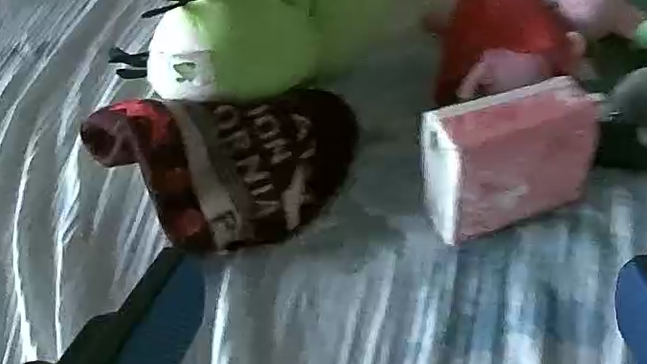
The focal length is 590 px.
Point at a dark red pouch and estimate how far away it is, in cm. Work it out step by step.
Location: (224, 163)
Edges: (217, 101), (227, 251)
Size in the image = √((227 - 217)² + (251 - 101)²) = 150 px
True size ≈ 9.8 cm
Distance = focal length · true size / size in the image = 590 · 9.8 / 150 = 38.5 cm
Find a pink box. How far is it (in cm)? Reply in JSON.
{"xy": [507, 163], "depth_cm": 37.4}
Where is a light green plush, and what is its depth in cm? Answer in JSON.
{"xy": [252, 15], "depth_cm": 37.5}
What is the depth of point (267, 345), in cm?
33.8
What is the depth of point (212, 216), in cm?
35.2
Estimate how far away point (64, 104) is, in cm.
47.5
